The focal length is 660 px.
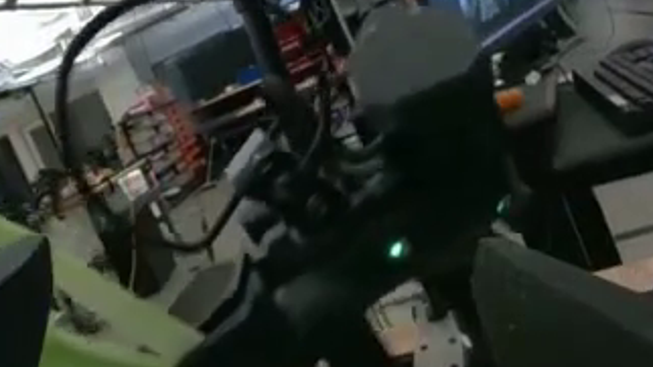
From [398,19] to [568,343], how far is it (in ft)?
0.861

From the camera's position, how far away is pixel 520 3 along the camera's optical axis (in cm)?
125.0

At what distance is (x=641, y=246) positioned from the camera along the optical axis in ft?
8.658

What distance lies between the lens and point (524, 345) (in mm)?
100

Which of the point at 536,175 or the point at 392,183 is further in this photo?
the point at 536,175

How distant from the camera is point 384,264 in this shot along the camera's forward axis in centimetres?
32.9

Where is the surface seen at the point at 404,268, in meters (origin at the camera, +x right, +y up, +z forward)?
(0.036, -0.041, 0.334)

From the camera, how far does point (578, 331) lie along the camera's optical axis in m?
0.089

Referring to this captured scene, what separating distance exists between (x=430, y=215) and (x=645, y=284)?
1.568 ft

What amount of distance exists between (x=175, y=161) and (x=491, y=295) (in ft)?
17.384

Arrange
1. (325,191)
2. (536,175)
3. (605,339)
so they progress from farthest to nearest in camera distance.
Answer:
(536,175)
(325,191)
(605,339)

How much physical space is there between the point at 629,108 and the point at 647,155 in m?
0.071

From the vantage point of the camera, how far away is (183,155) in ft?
17.241

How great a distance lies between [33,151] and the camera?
16.281 ft

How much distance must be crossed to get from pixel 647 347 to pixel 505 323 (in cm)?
2.7

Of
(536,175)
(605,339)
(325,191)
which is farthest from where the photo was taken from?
(536,175)

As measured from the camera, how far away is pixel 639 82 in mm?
1106

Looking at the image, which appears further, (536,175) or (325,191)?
(536,175)

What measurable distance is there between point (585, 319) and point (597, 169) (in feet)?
3.217

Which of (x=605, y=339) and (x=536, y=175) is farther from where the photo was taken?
(x=536, y=175)

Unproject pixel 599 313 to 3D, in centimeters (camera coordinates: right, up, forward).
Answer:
(3.2, -1.5, 8.6)

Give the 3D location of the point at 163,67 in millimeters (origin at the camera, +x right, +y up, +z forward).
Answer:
(-1340, 947, 5217)

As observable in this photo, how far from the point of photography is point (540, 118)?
3.383 feet
